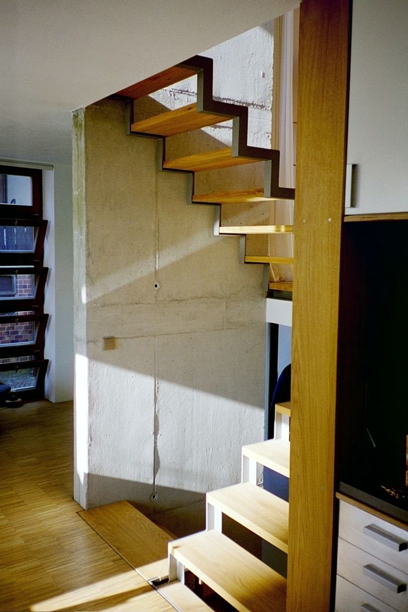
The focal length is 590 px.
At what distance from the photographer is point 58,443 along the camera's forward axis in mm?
5422

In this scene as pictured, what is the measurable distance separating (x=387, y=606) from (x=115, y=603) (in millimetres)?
1489

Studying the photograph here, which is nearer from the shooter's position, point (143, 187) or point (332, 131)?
point (332, 131)

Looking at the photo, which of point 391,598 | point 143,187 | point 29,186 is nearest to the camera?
point 391,598

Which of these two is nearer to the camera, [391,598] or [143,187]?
[391,598]

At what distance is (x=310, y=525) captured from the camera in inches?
97.2

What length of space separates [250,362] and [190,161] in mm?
1922

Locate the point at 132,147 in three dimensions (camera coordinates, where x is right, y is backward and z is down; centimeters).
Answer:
(-50, -411, -111)

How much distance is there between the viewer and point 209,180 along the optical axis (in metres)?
4.63

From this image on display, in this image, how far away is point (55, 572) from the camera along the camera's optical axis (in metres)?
3.30

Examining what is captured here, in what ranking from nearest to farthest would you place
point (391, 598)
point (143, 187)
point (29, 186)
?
point (391, 598), point (143, 187), point (29, 186)

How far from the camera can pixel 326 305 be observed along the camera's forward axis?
7.61ft

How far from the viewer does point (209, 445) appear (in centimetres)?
477

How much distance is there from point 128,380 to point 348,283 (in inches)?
91.1

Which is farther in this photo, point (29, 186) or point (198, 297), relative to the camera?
point (29, 186)

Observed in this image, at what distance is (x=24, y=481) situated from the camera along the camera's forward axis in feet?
14.9

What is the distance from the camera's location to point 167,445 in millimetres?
4504

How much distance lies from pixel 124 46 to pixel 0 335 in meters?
4.71

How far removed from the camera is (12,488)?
174 inches

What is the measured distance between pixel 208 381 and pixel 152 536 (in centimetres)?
134

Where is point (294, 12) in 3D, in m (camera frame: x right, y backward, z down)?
(0.76, -4.93, -2.47)

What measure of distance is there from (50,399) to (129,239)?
11.0 feet

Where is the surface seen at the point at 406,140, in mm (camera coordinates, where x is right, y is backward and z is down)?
(693, -2004, -567)
